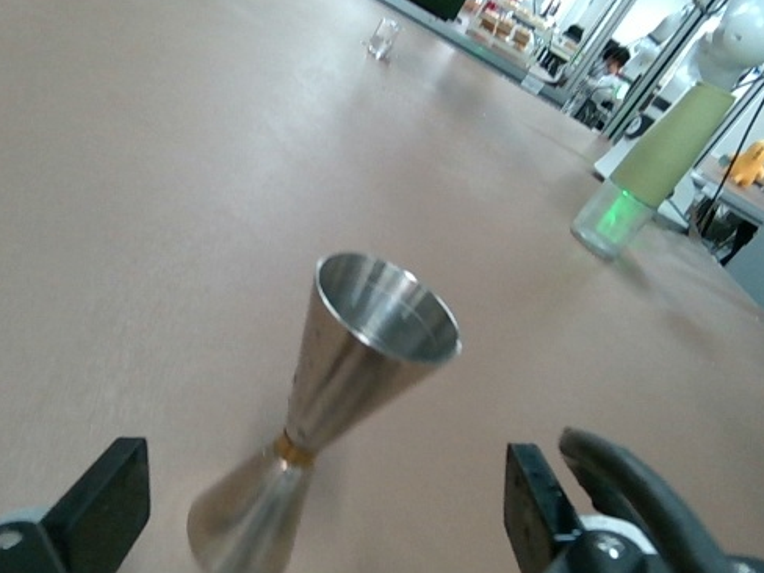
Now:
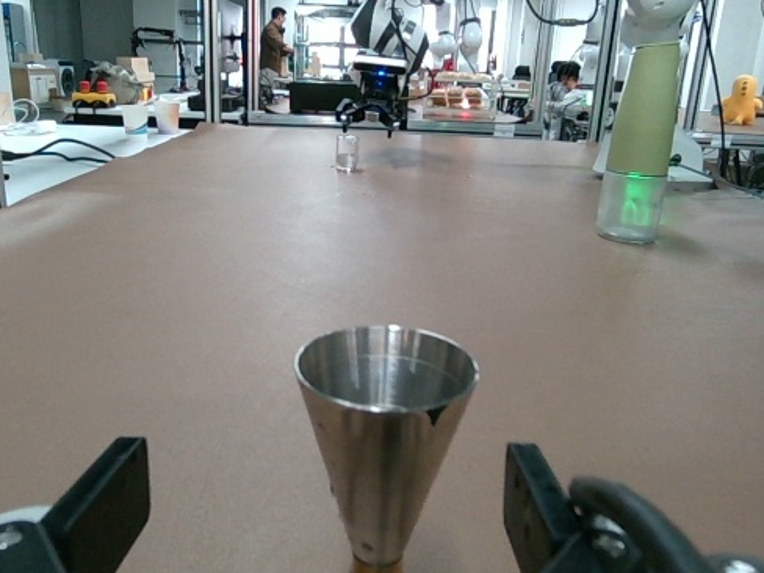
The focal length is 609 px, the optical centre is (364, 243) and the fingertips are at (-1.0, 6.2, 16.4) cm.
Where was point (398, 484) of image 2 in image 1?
[352, 400]
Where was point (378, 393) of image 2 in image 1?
[367, 321]
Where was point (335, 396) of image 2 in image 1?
[335, 309]
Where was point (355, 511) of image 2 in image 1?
[310, 406]
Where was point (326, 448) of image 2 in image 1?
[311, 349]
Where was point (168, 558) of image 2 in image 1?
[109, 354]
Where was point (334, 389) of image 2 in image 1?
[335, 299]
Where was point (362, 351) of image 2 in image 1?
[372, 280]
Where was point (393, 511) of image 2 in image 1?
[337, 417]
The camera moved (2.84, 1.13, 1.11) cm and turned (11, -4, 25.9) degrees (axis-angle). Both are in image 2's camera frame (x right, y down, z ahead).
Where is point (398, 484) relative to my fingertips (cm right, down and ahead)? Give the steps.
Match in image 1: (352, 400)
Lens distortion: small
Corrected for the turn = (352, 400) rotated by (-11, 4, -25.9) degrees = (496, 508)
Parallax in x = 496 - 398 = 98 px
Pixels from centre = 496 - 364 = 132 px
Depth = (focal length * move right - pixels from centre * move ahead) / parallax = (609 * 2.84 - 132 * 1.11) / 98 = (1729.56 - 146.52) / 98 = 1583.04 / 98 = 16.2 cm
Right of the camera = (x - centre x) * depth / focal length = (398 - 364) * 16.2 / 609 = 0.9 cm
Down from the camera = (y - centre y) * depth / focal length = (484 - 243) * 16.2 / 609 = 6.4 cm
Offset = (right, down, depth) - fingertips = (0.9, 6.4, 16.2) - (-1.0, 6.2, 16.4) = (1.9, 0.2, -0.2) cm
Between the fingers? yes
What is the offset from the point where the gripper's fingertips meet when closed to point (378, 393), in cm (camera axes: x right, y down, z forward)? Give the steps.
Match in image 1: (367, 321)
Lens distortion: small
Corrected for the turn = (367, 321) rotated by (-11, 4, -25.9) degrees = (472, 421)
Parallax in x = 472 - 378 = 94 px
Pixels from centre = 472 - 364 = 108 px
Depth = (focal length * move right - pixels from centre * move ahead) / parallax = (609 * 2.84 - 108 * 1.11) / 94 = (1729.56 - 119.88) / 94 = 1609.68 / 94 = 17.1 cm
Right of the camera = (x - centre x) * depth / focal length = (378 - 364) * 17.1 / 609 = 0.4 cm
Down from the camera = (y - centre y) * depth / focal length = (393 - 243) * 17.1 / 609 = 4.2 cm
Offset = (right, down, depth) - fingertips = (0.4, 4.2, 17.1) - (-1.0, 6.2, 16.4) = (1.4, -2.0, 0.7) cm
Between the fingers? no
